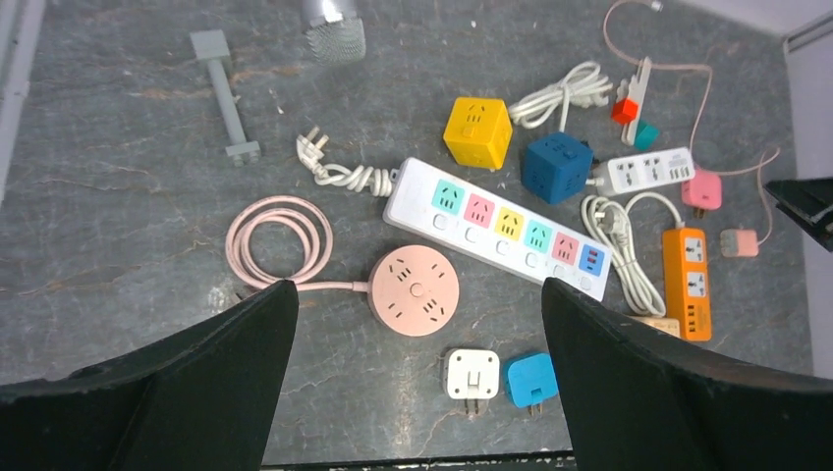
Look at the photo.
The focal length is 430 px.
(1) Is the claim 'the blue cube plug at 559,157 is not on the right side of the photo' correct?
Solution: no
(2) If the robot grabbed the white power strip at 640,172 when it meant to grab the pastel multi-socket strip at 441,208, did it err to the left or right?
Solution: right
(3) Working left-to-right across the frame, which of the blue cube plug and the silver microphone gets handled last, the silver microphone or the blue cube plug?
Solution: the blue cube plug
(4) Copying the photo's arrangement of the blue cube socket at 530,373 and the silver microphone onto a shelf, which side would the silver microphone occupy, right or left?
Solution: left
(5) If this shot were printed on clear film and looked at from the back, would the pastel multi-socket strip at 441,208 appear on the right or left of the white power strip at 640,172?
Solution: right
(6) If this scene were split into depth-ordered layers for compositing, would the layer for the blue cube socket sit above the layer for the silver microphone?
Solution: no
